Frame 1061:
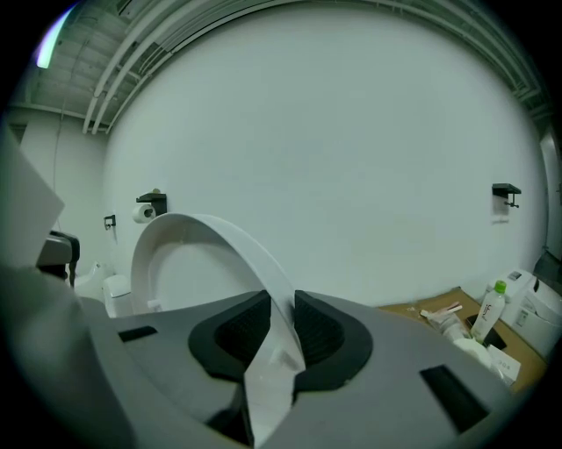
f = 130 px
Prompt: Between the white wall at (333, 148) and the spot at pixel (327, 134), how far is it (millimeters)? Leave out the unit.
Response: 50

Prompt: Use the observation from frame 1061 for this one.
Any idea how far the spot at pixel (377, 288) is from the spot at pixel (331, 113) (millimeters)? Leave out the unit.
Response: 571

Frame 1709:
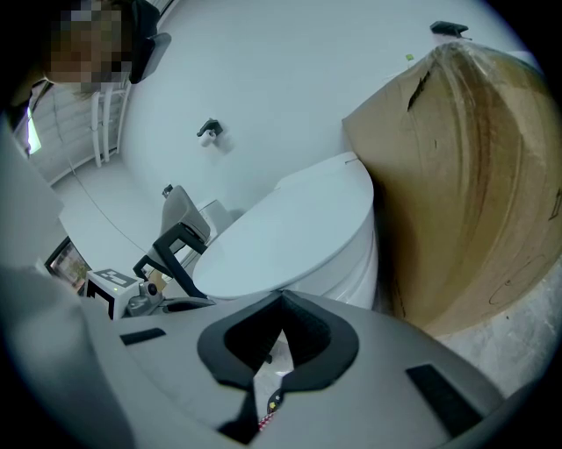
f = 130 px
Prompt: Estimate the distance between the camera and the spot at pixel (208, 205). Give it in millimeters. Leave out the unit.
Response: 972

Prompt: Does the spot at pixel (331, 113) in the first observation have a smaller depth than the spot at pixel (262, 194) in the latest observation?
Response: Yes

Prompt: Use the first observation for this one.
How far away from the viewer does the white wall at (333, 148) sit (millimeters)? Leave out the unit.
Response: 336

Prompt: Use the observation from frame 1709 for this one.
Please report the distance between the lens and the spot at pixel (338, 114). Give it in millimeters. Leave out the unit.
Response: 568

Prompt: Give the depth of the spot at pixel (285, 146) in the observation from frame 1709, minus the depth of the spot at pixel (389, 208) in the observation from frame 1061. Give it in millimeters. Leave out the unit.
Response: 457

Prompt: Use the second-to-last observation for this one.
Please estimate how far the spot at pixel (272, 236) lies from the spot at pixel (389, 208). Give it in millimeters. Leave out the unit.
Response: 361

